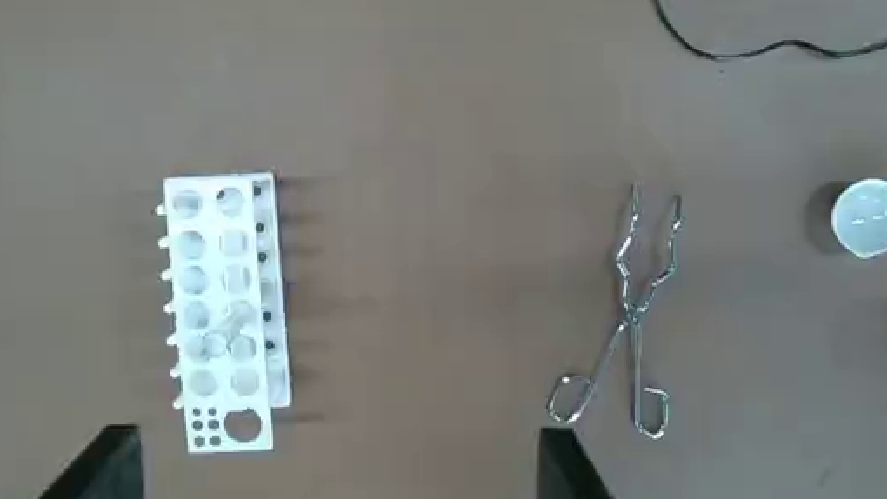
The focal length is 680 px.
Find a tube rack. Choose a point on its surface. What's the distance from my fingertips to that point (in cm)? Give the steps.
Where the fingertips would meet: pixel (344, 437), depth ≈ 15.6 cm
Tube rack: pixel (223, 310), depth ≈ 53.3 cm
Forward = object depth − fingertip depth = 53.3 − 15.6 = 37.7 cm
Right of the fingertips ≈ -11.6 cm
Down from the fingertips ≈ 2.2 cm
Distance = √(forward² + right² + down²) = √(37.7² + (-11.6)² + 2.2²) = 39.5 cm
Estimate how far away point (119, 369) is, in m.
0.641
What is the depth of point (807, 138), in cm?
59.9
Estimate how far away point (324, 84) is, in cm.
60.6
